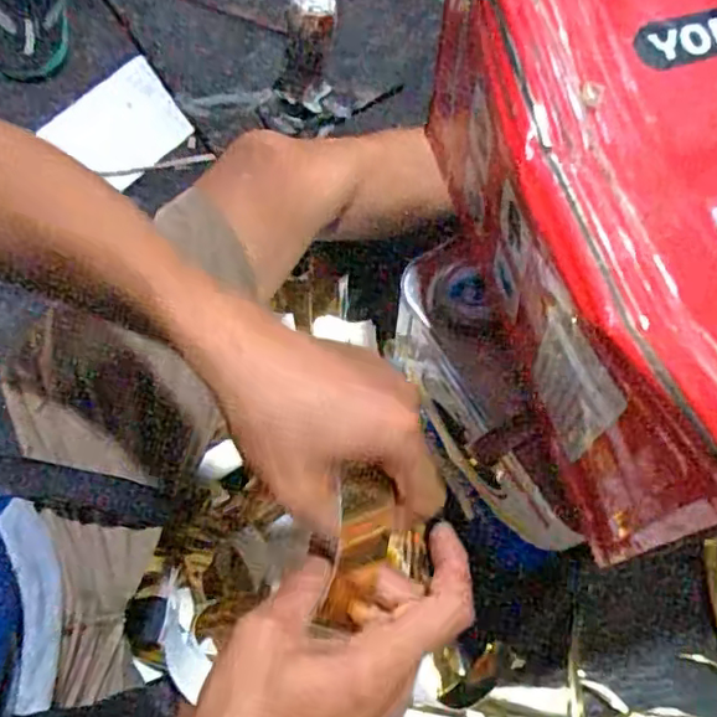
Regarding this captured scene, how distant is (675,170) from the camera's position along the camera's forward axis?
1.104 feet

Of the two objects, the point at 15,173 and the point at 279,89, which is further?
the point at 279,89

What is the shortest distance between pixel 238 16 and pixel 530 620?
76.0 centimetres

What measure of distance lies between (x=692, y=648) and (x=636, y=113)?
513 millimetres

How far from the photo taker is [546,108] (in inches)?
13.48

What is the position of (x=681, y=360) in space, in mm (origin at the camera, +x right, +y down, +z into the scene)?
(129, 1, 289)

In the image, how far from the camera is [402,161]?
0.652 metres

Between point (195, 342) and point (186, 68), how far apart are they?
683 millimetres

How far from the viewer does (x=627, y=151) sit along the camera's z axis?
0.341m

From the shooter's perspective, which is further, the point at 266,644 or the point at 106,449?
the point at 106,449

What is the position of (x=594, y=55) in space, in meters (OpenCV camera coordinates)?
(0.113, -0.145, 0.347)

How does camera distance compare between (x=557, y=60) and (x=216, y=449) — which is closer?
(x=557, y=60)

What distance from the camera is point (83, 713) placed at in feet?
1.389

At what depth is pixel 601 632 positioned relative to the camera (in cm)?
66.8

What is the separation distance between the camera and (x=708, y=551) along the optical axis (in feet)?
2.155

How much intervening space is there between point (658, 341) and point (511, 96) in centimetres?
13.7

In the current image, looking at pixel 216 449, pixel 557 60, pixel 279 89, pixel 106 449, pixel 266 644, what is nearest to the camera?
pixel 266 644

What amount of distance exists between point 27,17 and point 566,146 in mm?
812

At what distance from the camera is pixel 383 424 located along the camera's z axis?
0.324 m

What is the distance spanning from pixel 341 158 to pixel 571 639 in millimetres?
490

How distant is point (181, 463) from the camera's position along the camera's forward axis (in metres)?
0.550

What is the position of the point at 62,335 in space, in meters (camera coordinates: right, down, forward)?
(-0.219, -0.017, 0.544)

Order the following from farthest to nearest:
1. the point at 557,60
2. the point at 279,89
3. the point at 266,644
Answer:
the point at 279,89, the point at 557,60, the point at 266,644
